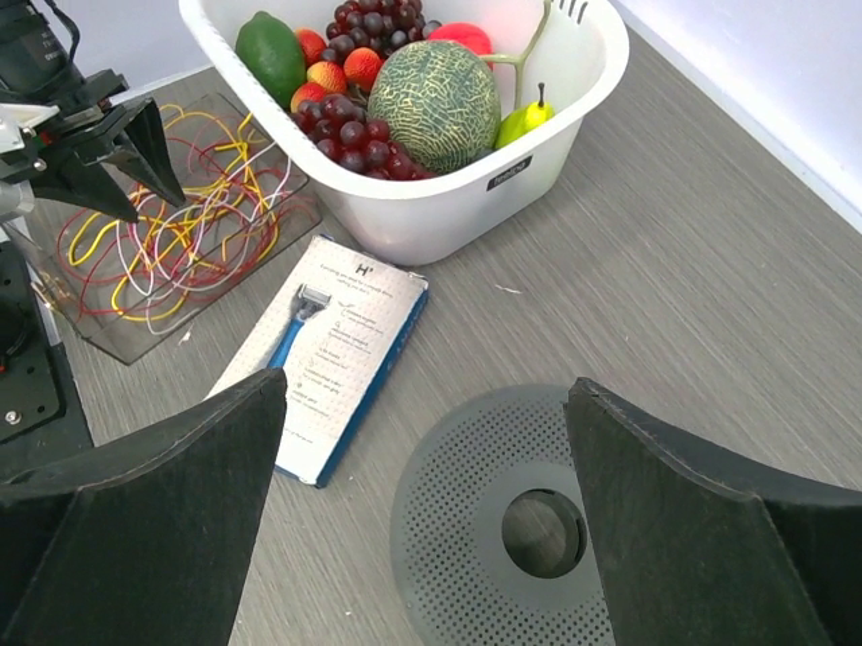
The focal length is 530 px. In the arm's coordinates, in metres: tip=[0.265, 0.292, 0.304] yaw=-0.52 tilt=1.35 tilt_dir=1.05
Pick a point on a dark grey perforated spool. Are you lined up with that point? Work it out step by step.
Dark grey perforated spool: pixel (499, 450)
Where the gripper would land if lowered straight down: (431, 503)
Offset right in the image ≈ 0.046 m
Offset up in the image ≈ 0.034 m
Image right, in the arm's axes = (cos(yaw), sin(yaw)) = (cos(-0.52), sin(-0.52)) = (0.868, -0.497)
Image up, in the arm's axes = (-sin(yaw), cos(yaw)) = (0.497, 0.868)
Move = offset right × image right + offset up × image up = 0.046 × (0.868, -0.497) + 0.034 × (0.497, 0.868) = (0.057, 0.007) m
Goal = tip + move = (0.265, 0.292) + (0.057, 0.007) = (0.322, 0.299) m
Distance to move = √(0.057² + 0.007²) = 0.057 m
Lined up (within 0.02 m)? 0.057 ≥ 0.02, so no
